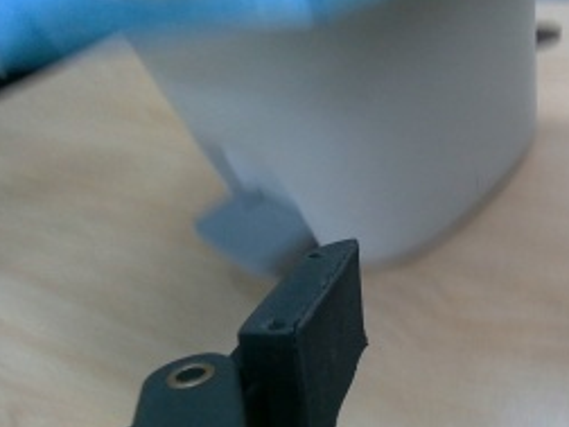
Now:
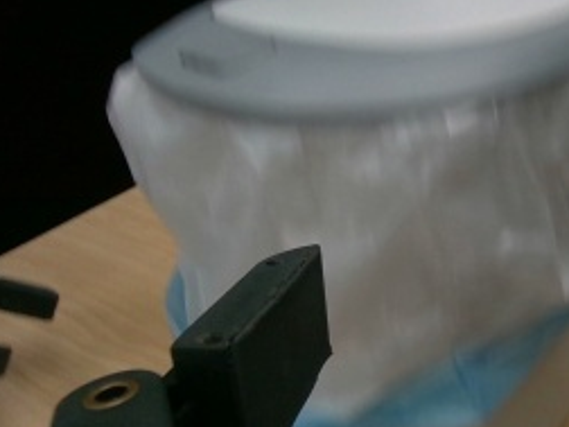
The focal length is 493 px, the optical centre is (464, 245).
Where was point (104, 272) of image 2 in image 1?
[21, 138]
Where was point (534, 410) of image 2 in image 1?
[449, 146]
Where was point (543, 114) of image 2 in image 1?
out of view
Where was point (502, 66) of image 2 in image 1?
out of view
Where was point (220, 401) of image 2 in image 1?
on the gripper
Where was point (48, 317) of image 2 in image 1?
out of view
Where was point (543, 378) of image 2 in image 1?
[452, 100]
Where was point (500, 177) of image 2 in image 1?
out of view
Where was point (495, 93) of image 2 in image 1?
out of view
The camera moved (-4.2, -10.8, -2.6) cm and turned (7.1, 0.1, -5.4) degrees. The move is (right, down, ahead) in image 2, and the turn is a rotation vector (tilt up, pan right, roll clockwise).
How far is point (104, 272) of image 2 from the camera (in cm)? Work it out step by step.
Match in image 1: (21, 138)
Lens distortion: small
Without the rotation = (21, 138) rotated by (-7.1, -0.1, 5.4) degrees = (39, 160)
Parallax in y = 160 − 272 = -112 px
Pixels from centre = 160 − 245 = -85 px
Depth = (focal length × move down − pixels from centre × move ahead) / parallax = (493 × (-10.8) − (-85) × (-2.6)) / (-112) = (-5324.4 − 221) / (-112) = -5545.4 / (-112) = 49.5 cm
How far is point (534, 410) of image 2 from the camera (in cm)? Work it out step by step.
Match in image 1: (449, 146)
Lens distortion: small
Without the rotation = (449, 146) rotated by (-7.1, -0.1, 5.4) degrees = (455, 207)
Parallax in y = 207 − 410 = -203 px
Pixels from centre = 207 − 245 = -38 px
Depth = (focal length × move down − pixels from centre × move ahead) / parallax = (493 × (-10.8) − (-38) × (-2.6)) / (-203) = (-5324.4 − 98.8) / (-203) = -5423.2 / (-203) = 26.7 cm
